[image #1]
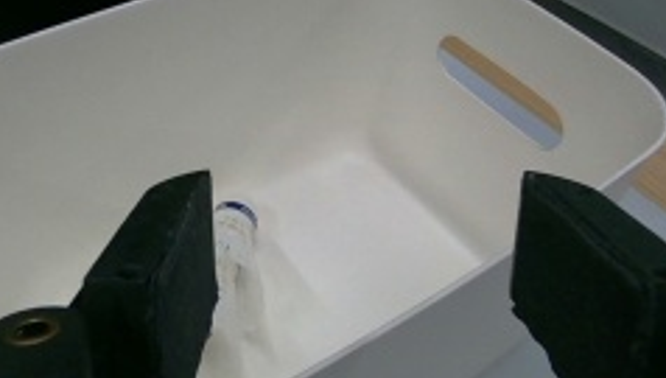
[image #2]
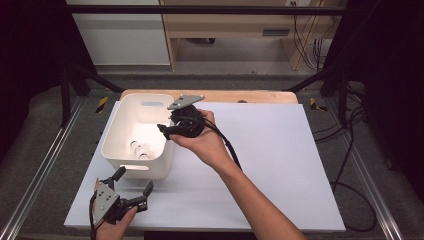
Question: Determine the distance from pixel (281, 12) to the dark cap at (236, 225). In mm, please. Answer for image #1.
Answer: Approx. 120 millimetres.

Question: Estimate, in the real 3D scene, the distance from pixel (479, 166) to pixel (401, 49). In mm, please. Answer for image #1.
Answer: Approx. 79 millimetres.

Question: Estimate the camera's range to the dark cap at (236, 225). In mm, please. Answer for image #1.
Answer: Approx. 345 millimetres.

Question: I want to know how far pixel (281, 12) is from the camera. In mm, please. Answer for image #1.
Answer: Approx. 306 millimetres.

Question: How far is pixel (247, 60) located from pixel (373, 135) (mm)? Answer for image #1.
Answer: Approx. 108 millimetres.

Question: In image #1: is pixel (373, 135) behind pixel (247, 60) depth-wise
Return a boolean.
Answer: True

